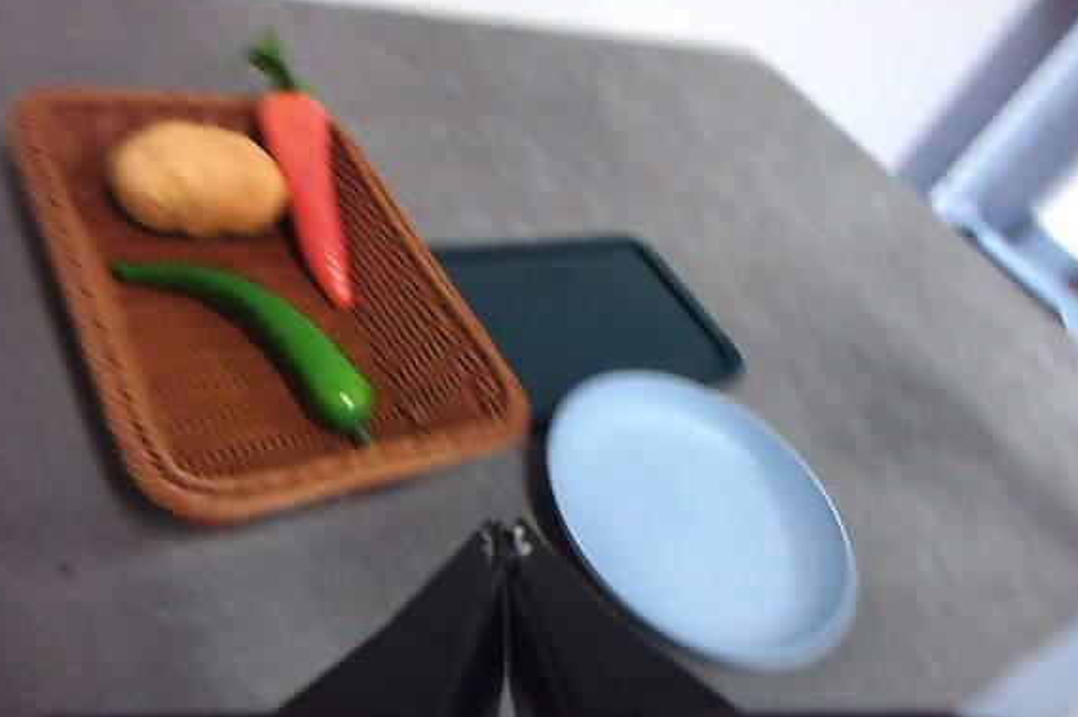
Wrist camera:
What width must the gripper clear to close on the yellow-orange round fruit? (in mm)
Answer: Roughly 63mm.
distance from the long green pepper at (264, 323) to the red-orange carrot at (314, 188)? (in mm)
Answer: I get 104mm.
